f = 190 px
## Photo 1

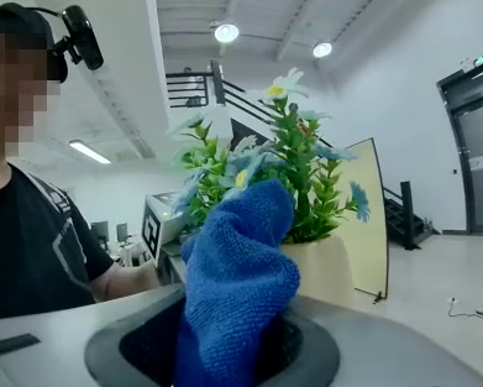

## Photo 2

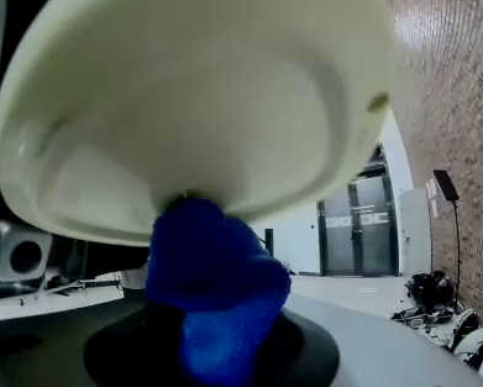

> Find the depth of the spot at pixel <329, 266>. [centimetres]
459
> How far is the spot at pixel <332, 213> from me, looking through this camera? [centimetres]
477
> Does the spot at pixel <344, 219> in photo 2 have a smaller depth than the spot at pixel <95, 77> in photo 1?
no
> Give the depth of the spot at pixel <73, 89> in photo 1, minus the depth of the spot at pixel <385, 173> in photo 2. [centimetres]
-262
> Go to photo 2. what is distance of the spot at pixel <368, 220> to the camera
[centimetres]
424
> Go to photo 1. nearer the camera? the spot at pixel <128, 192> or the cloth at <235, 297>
cloth at <235, 297>
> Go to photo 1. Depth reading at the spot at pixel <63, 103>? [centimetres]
167
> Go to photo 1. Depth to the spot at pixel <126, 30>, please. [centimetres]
85
